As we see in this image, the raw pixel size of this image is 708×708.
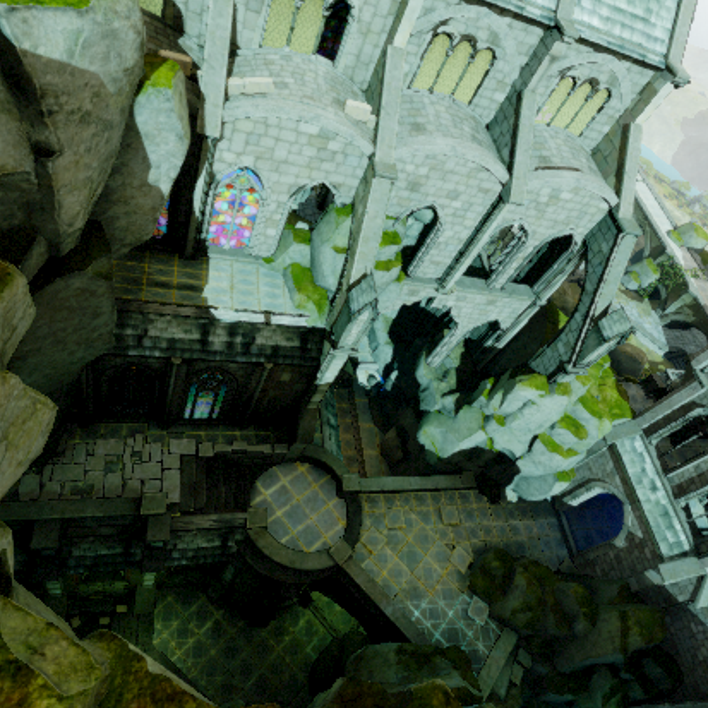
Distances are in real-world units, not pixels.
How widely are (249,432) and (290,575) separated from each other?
6782 mm

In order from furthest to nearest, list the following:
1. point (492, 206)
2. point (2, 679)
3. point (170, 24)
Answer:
point (492, 206) → point (170, 24) → point (2, 679)

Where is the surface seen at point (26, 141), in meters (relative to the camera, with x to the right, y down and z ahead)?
(-6.20, -4.09, 10.65)

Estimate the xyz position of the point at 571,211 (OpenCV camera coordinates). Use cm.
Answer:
(974, -638, 2348)

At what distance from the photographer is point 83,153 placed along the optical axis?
38.3ft

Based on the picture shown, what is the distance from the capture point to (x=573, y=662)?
86.7 ft

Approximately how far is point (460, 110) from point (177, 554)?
74.1 feet

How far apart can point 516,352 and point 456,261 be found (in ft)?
28.3

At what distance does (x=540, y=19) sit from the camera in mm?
18888

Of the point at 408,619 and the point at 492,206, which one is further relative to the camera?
the point at 408,619

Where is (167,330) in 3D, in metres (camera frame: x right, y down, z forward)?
(-7.04, -1.00, 21.41)

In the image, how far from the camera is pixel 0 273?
36.8 feet

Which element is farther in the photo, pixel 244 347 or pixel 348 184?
pixel 244 347

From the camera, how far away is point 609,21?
20.0m

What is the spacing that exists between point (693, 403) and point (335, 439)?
1823cm

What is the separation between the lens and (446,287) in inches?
1022

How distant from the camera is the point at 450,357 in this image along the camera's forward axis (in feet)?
110

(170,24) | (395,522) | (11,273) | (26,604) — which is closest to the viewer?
(26,604)

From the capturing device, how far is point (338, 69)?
20.0 m

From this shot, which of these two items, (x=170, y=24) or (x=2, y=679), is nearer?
(x=2, y=679)

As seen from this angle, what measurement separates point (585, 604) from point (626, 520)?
467cm

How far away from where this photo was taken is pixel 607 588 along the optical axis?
89.2 ft

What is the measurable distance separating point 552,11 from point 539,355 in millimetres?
15568
